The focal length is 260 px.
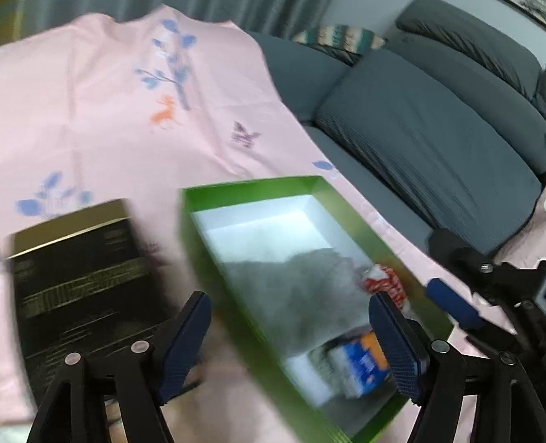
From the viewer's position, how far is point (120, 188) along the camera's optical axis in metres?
0.31

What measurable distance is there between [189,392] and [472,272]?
218 mm

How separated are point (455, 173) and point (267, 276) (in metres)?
0.52

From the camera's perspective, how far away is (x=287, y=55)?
2.080 ft

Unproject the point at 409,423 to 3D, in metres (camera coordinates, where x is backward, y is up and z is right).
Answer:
(-0.189, -0.225, 0.146)

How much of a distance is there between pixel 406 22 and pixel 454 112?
41.3cm

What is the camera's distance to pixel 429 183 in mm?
523

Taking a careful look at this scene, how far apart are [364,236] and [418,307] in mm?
111

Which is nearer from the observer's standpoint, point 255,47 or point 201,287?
point 201,287

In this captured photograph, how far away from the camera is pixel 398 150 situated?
1.841 feet

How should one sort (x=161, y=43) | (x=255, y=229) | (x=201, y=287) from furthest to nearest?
(x=161, y=43)
(x=255, y=229)
(x=201, y=287)

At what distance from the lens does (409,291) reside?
0.862 ft

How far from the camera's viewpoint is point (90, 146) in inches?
13.01

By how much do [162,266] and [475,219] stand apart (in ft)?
2.06

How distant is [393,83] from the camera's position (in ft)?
1.92

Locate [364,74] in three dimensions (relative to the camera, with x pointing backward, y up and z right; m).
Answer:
(-0.627, 0.430, 0.258)

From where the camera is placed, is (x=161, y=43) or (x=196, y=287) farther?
(x=161, y=43)

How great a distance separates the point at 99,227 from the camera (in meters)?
0.16

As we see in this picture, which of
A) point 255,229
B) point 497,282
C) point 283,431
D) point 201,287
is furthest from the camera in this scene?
point 255,229

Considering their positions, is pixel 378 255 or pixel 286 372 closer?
pixel 286 372

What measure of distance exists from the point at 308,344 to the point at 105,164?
1.189 ft

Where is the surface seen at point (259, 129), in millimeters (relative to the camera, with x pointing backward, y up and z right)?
(-483, 179, -29)

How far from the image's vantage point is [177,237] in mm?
279
